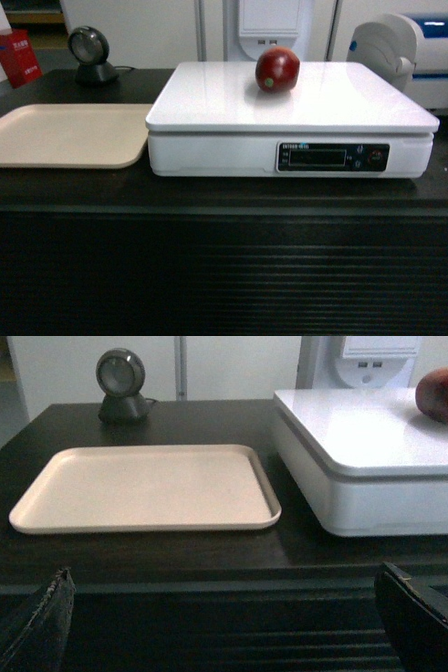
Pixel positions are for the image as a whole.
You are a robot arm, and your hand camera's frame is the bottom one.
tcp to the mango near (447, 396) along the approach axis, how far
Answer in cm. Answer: 31.2 centimeters
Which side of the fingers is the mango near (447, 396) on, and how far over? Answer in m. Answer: Right 0.265 meters
